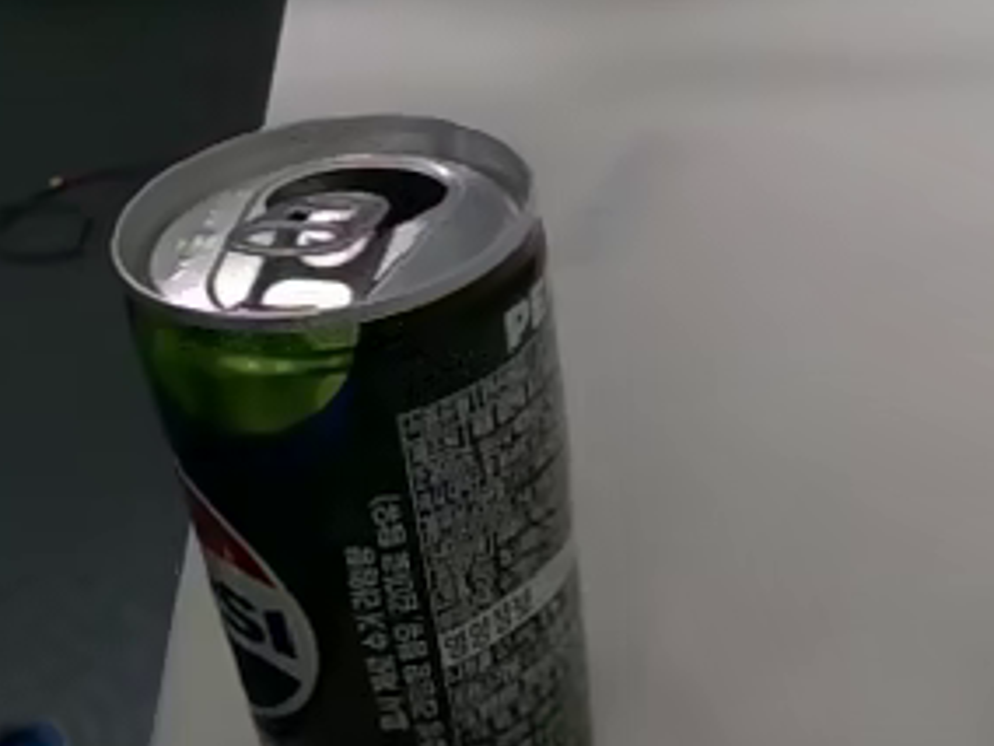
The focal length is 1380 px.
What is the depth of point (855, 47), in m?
0.463
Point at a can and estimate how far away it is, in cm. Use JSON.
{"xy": [358, 387], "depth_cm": 15.2}
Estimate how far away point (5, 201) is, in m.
2.330
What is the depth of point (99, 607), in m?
1.478
